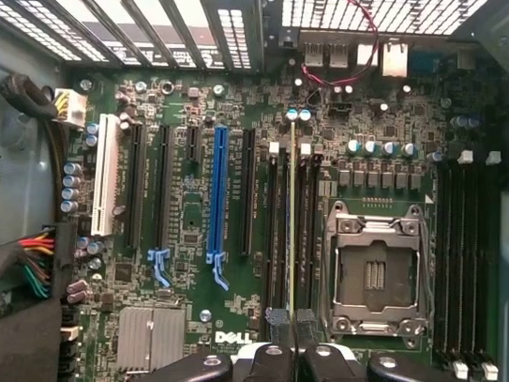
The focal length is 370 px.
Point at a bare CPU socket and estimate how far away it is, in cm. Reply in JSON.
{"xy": [374, 272], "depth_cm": 26.7}
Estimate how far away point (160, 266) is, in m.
0.257
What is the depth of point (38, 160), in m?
0.255
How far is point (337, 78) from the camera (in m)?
0.277
